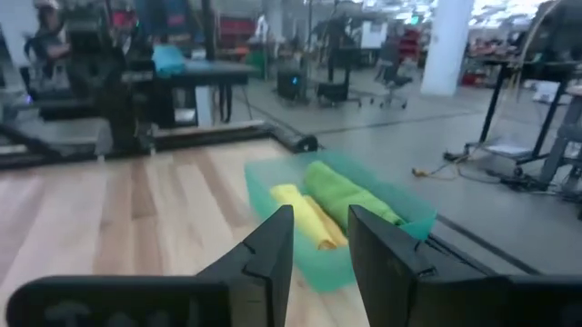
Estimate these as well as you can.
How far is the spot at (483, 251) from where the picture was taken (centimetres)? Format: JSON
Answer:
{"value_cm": 171}
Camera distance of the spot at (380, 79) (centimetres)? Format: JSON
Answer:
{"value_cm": 492}
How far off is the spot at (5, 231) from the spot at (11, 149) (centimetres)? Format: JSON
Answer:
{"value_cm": 33}
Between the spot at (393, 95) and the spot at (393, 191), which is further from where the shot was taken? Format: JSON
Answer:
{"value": "spot at (393, 95)"}
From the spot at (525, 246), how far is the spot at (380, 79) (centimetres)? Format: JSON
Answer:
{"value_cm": 370}
